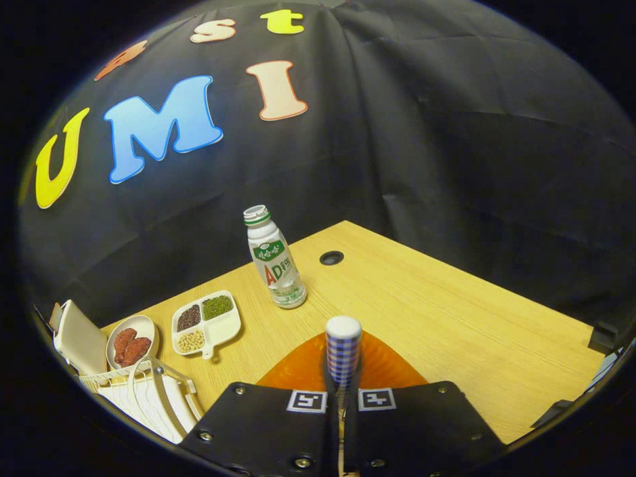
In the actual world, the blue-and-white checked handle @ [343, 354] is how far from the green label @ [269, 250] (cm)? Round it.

25 centimeters or so.

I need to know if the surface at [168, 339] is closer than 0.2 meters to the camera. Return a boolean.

False

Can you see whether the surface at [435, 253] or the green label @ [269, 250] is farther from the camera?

The surface at [435, 253] is further away.

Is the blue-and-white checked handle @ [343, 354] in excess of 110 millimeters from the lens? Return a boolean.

False

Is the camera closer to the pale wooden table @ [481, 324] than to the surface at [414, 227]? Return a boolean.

True

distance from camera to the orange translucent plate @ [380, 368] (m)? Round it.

The orange translucent plate @ [380, 368] sits about 0.08 meters away.

